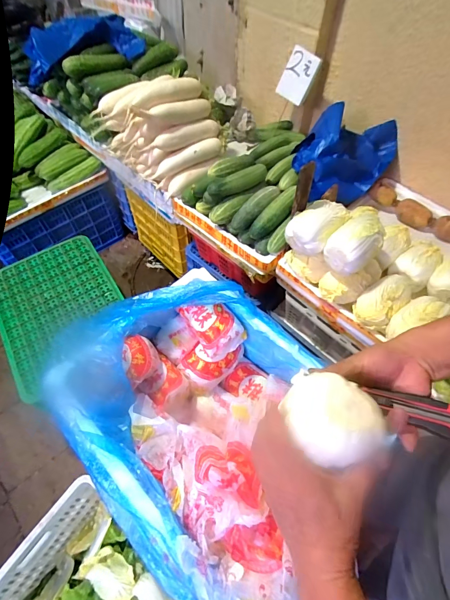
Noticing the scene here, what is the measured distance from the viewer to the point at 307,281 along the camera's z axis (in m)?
0.860

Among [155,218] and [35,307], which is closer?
[35,307]

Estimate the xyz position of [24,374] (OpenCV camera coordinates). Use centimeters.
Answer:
(-62.0, 23.0, 98.7)

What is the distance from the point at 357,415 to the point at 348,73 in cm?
118.9

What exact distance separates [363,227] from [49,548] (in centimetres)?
116.0

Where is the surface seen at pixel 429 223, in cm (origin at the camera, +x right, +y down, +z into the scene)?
(64.2, -24.0, 100.2)

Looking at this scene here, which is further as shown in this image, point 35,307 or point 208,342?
point 35,307

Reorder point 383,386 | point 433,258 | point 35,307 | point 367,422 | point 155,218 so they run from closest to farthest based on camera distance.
point 367,422 < point 383,386 < point 433,258 < point 35,307 < point 155,218

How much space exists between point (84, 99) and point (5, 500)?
146.3 centimetres

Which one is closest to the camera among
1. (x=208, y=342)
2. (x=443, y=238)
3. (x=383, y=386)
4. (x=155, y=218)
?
(x=383, y=386)

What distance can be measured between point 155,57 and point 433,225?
1221 mm

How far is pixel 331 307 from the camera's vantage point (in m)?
0.843

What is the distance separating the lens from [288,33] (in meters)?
1.080

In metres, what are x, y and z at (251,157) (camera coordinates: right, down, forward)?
(0.087, -0.476, 1.065)

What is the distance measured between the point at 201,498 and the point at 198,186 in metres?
0.849

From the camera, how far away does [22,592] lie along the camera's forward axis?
2.731 feet

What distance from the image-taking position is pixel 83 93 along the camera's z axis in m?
1.160

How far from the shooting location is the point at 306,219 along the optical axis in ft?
2.558

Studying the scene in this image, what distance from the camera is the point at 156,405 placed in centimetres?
72.7

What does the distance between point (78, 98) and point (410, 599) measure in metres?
1.615

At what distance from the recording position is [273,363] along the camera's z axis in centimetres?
79.9

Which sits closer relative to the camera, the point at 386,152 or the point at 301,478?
the point at 301,478

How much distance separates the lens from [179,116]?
101.9 centimetres
